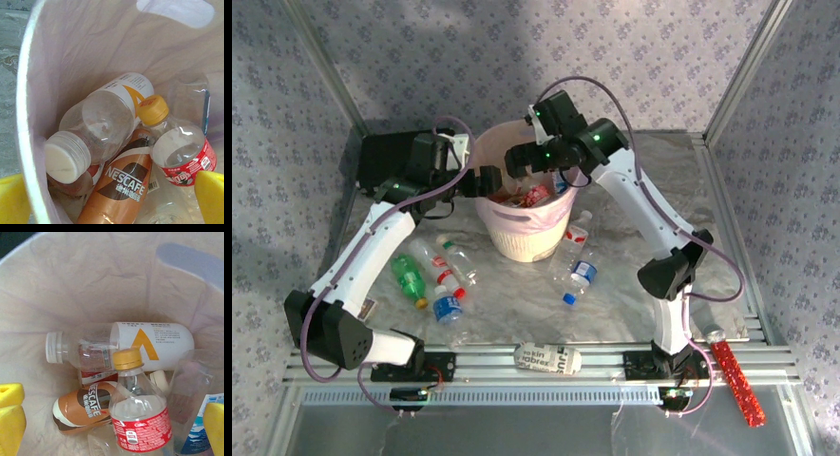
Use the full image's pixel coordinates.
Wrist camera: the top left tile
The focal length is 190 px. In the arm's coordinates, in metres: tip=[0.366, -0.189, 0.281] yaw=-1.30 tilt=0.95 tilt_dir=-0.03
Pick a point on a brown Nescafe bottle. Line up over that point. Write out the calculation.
Brown Nescafe bottle: at (121, 188)
Where the gripper would land: (69, 191)
Error right in the picture ≈ 0.049 m
Error up in the picture ≈ 0.003 m
Picture right, in the arm's axes = (cos(yaw), sin(yaw)) = (cos(-1.30), sin(-1.30)) = (0.267, -0.964)
Picture up, in the arm's axes = (-sin(yaw), cos(yaw)) = (0.964, 0.267)
Move = error right * picture right + error up * picture up = 0.049 * (0.267, -0.964) + 0.003 * (0.964, 0.267) = (0.016, -0.046) m
New position = tip + move = (0.366, -0.189) + (0.016, -0.046) = (0.382, -0.235) m
Length of the move = sqrt(0.016^2 + (-0.046)^2) = 0.049 m
Lined up before moving (within 0.02 m)? 0.049 >= 0.02, so no
